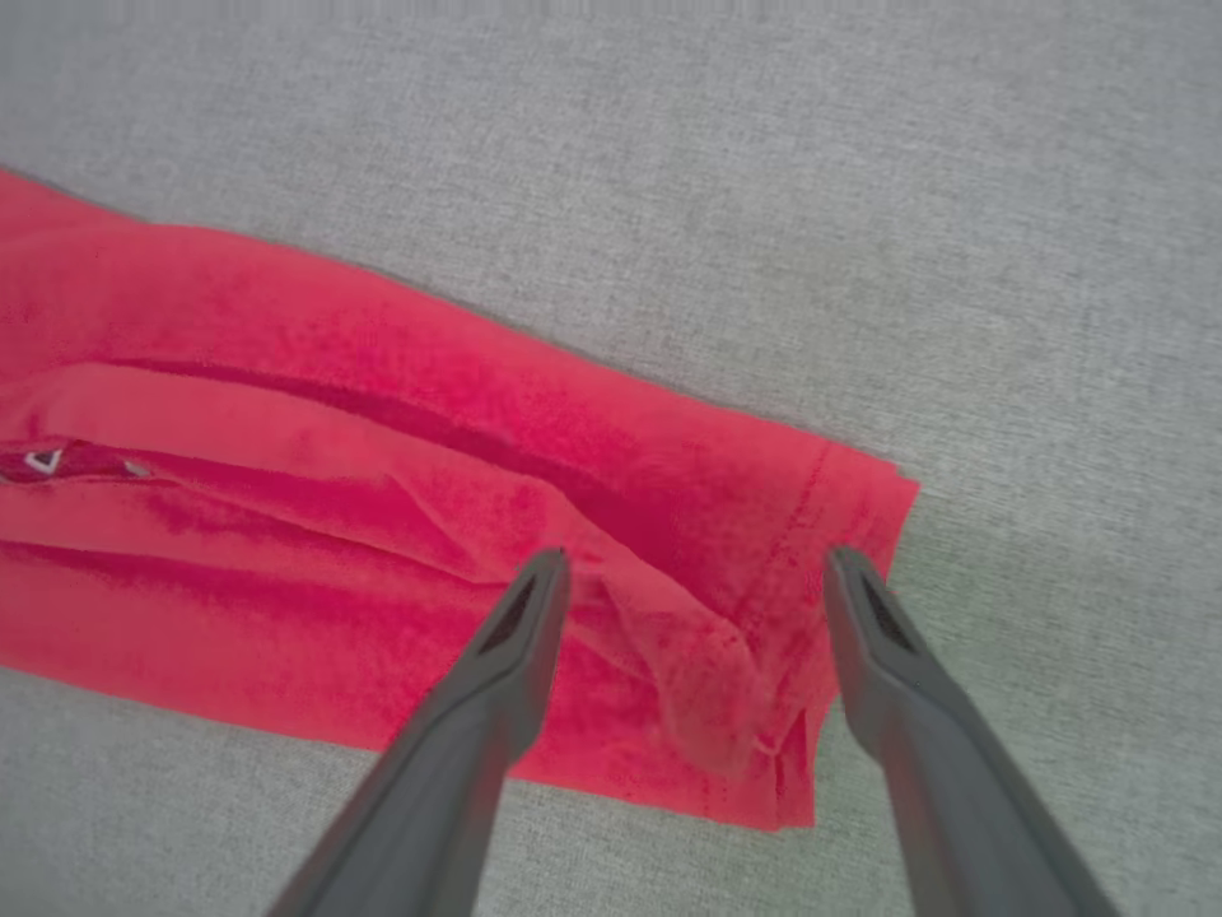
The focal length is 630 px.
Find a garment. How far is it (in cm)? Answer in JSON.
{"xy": [294, 454], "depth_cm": 15.8}
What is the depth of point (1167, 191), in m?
0.180
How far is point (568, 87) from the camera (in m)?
0.197
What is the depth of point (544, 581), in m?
0.096
